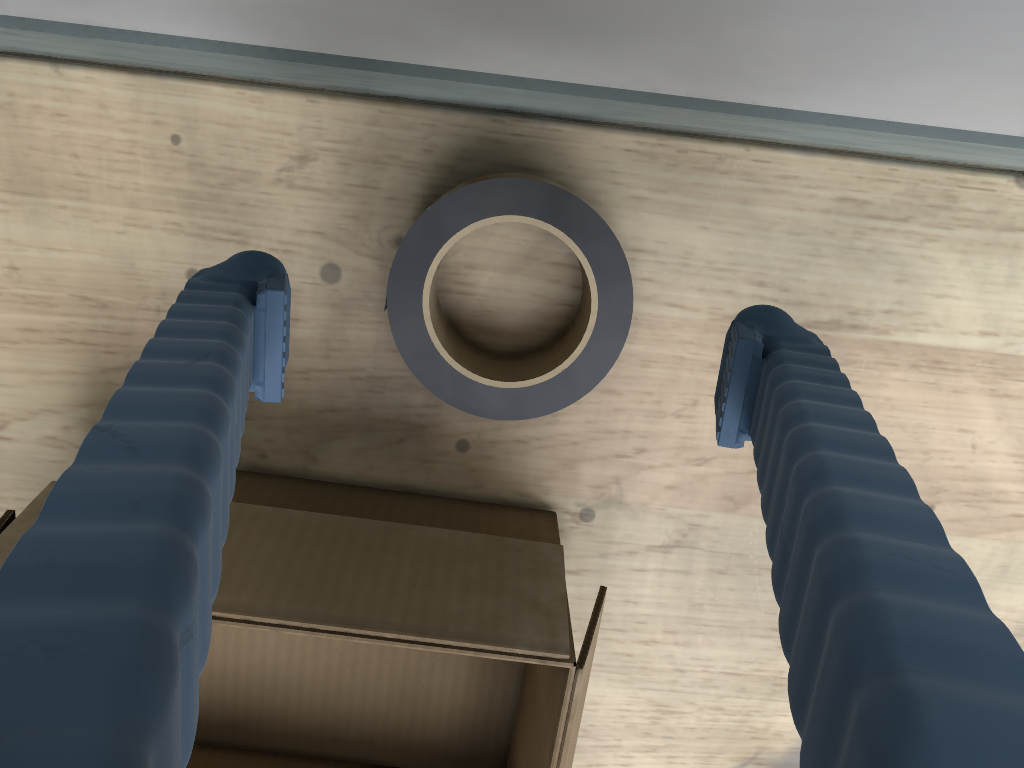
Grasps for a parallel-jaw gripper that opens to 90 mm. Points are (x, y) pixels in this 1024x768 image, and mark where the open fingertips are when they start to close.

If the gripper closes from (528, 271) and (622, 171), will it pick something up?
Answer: Yes

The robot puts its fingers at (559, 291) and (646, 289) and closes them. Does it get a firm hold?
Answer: Yes

